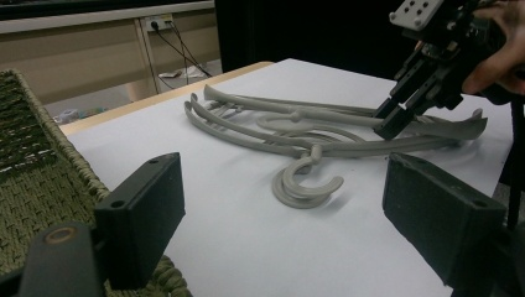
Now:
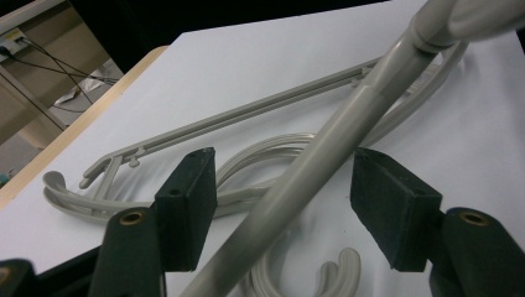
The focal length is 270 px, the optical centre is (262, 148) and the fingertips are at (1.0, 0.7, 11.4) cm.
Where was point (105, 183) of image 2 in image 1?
[219, 113]
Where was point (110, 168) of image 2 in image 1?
[224, 107]
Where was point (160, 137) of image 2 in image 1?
[258, 102]
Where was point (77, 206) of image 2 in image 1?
[200, 116]
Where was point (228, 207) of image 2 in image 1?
[281, 147]
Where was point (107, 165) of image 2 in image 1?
[222, 105]
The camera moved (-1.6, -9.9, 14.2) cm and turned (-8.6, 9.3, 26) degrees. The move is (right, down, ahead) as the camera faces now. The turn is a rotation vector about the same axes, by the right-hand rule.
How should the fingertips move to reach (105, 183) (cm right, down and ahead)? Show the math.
Match in image 1: (219, 113)
Lens distortion: small
With the camera's turn undone = (219, 113) rotated by (8.6, -9.3, -26) degrees = (151, 104)
Parallax in y = 104 - 183 = -79 px
Pixels from centre = 104 - 148 = -44 px
Depth = (focal length * move down - pixels from centre * move ahead) / parallax = (270 * (-9.9) - (-44) * 14.2) / (-79) = (-2673 - (-624.8)) / (-79) = -2048.2 / (-79) = 25.9 cm
Right of the camera ≈ -15.3 cm
Down from the camera ≈ 3.4 cm
Offset = (right, down, depth) - fingertips = (-15.3, 3.4, 25.9) - (1.0, 0.7, 11.4) = (-16.3, 2.7, 14.5) cm
Between the fingers? no
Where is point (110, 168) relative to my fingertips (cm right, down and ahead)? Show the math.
Match in image 1: (224, 107)
Lens distortion: small
With the camera's turn undone = (224, 107) rotated by (8.6, -9.3, -26) degrees = (153, 96)
Parallax in y = 96 - 168 = -72 px
Pixels from centre = 96 - 148 = -52 px
Depth = (focal length * move down - pixels from centre * move ahead) / parallax = (270 * (-9.9) - (-52) * 14.2) / (-72) = (-2673 - (-738.4)) / (-72) = -1934.6 / (-72) = 26.9 cm
Right of the camera = (x - centre x) * depth / focal length = (110 - 262) * 26.9 / 270 = -15.1 cm
Down from the camera = (y - centre y) * depth / focal length = (168 - 148) * 26.9 / 270 = 2.0 cm
Offset = (right, down, depth) - fingertips = (-15.1, 2.0, 26.9) - (1.0, 0.7, 11.4) = (-16.1, 1.3, 15.5) cm
Between the fingers? no
